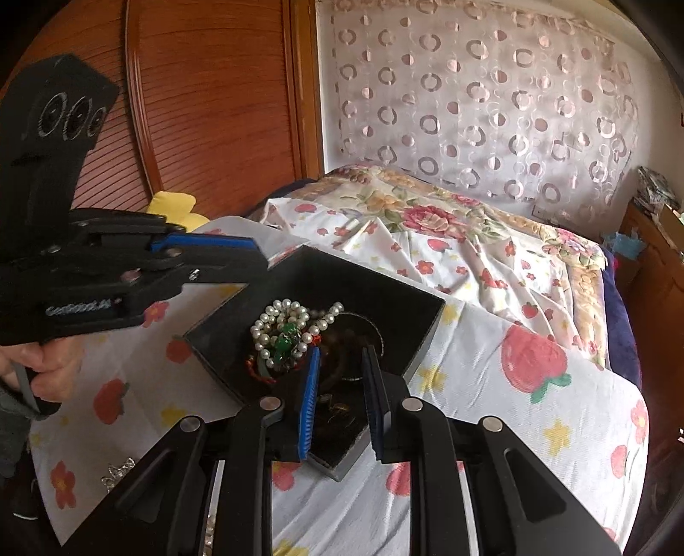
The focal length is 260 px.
point (327,476) camera depth: 135 millimeters
farther target (point (346,113), point (274,285)): point (346,113)
point (153,416) distance to camera: 157 millimeters
shallower of point (320,216) and point (436,194): point (320,216)
3D dist point (327,476) to point (436,194): 1189 millimeters
